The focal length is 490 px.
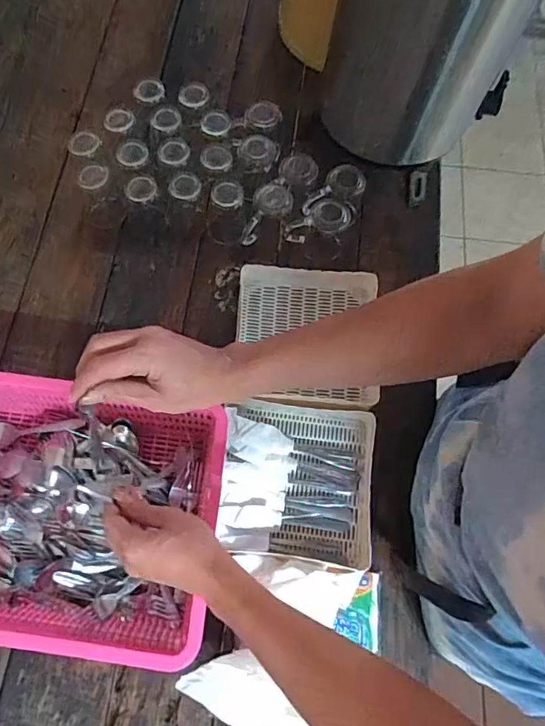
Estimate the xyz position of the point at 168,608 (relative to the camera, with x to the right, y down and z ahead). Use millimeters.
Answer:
(-137, 318, 627)

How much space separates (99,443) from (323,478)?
318mm

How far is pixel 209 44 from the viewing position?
1.022m

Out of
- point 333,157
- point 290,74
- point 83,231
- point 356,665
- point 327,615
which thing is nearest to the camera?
point 356,665

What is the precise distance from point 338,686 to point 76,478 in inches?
16.09

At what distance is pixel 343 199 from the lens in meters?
0.804

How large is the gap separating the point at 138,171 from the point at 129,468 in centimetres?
46.0

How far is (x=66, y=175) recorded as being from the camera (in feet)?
2.487

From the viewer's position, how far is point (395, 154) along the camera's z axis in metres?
0.914

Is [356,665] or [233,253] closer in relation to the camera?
[356,665]

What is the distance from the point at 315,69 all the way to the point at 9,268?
27.31 inches

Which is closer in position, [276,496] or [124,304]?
[276,496]

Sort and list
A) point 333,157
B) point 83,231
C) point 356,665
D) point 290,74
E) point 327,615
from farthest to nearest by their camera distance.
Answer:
1. point 290,74
2. point 333,157
3. point 83,231
4. point 327,615
5. point 356,665

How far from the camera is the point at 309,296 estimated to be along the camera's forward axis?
79.7 cm

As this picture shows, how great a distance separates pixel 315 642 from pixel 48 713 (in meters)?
0.433

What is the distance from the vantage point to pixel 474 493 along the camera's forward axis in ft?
1.358

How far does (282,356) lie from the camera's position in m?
0.454

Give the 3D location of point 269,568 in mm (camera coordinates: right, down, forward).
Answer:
(-7, 266, 640)

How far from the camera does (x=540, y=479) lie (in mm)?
333

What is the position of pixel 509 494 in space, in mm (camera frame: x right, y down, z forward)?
(162, 91, 360)

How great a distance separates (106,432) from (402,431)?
400 millimetres

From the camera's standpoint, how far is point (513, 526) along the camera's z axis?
1.141 feet
